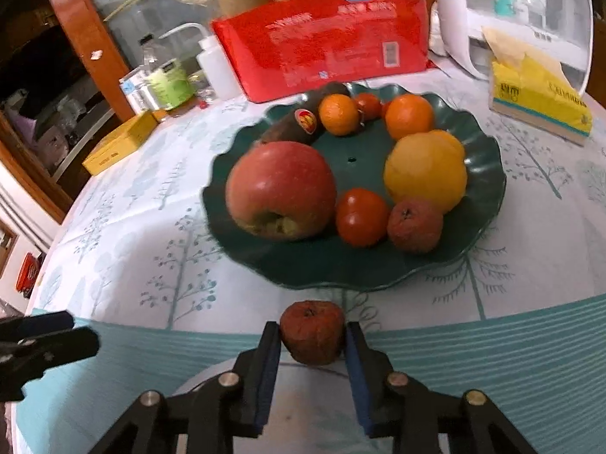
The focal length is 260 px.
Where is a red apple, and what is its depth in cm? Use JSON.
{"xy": [282, 190], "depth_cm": 13.1}
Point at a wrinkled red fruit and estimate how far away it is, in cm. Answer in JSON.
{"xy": [414, 225], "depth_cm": 12.5}
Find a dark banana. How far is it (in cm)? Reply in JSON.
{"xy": [297, 122], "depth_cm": 21.3}
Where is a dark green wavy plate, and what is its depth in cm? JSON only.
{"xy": [267, 260], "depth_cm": 15.6}
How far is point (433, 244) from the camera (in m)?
0.129
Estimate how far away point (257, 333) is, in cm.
15.3
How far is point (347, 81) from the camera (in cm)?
30.7
